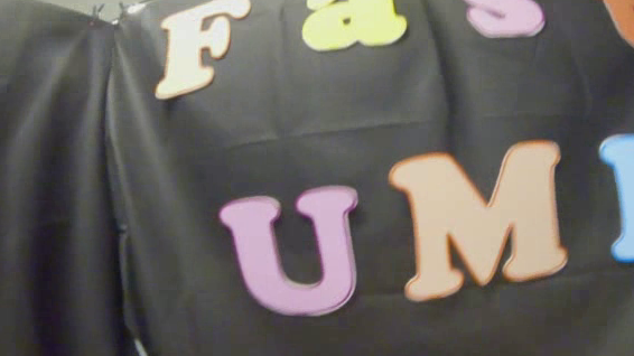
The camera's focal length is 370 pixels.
Is the surface at (549, 54) at a shallower depth than the surface at (584, 292)?
No
The surface at (95, 184) is how far from the camera? Roughly is fine.
93 cm
how far away is the surface at (469, 29) from the camera in this shot
Roughly is fine.
79 cm
I need to know if the surface at (524, 225) is closer than 100 cm to the camera.
Yes
Find the distance between the surface at (344, 288) and the camera. Roughly is fine.
77 cm
Quick one: depth of the surface at (273, 306)? Roughly is fine.
81 cm
